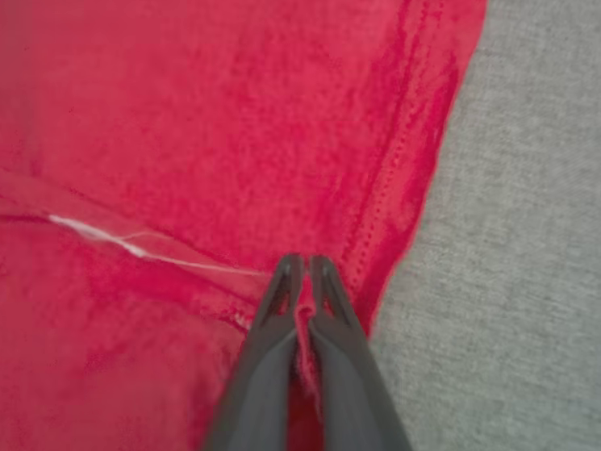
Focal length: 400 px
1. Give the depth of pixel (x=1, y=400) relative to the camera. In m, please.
0.102 meters.
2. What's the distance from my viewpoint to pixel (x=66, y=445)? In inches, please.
3.8 inches.
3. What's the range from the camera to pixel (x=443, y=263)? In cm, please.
10.2 centimeters.
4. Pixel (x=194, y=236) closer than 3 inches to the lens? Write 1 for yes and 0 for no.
0
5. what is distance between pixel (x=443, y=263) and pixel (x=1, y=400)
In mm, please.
123 millimeters.
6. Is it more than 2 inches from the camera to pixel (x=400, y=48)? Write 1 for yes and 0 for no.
1
